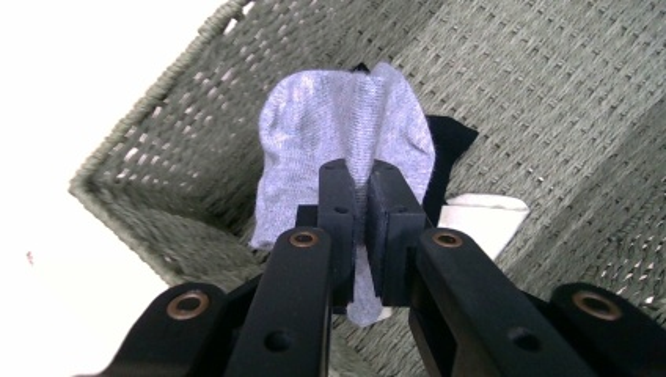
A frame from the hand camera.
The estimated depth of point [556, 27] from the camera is 25.6 cm.
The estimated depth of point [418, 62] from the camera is 26.1 cm.
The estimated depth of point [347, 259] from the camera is 8.8 cm.
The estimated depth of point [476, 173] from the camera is 25.2 cm.
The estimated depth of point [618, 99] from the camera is 24.9 cm.
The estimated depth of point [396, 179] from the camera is 10.3 cm.
